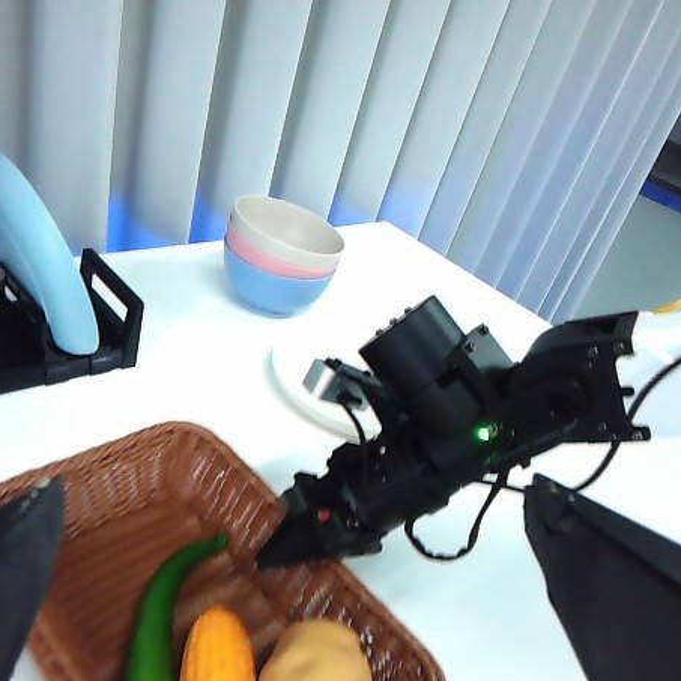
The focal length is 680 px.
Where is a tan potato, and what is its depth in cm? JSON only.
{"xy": [317, 677], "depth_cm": 39.0}
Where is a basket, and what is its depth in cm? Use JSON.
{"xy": [163, 487], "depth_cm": 56.2}
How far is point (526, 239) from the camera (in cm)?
170.4
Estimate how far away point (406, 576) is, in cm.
58.4
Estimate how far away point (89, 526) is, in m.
0.516
